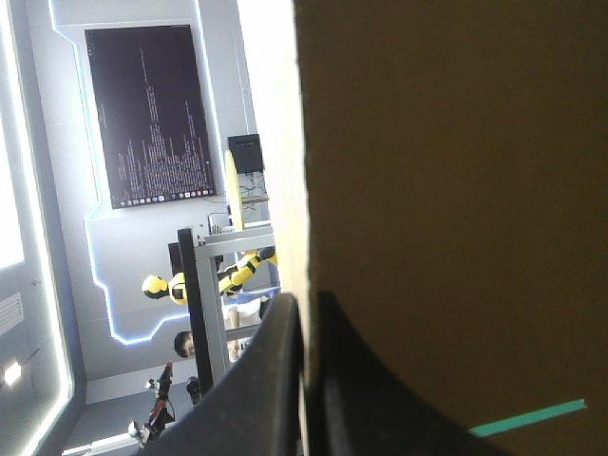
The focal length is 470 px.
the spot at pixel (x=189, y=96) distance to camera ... 5.62 m
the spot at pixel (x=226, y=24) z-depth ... 5.68 m
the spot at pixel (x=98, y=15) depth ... 5.42 m
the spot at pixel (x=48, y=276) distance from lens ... 5.03 m
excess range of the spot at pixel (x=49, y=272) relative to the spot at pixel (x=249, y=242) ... 3.26 m
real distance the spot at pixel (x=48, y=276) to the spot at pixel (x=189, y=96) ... 2.53 m
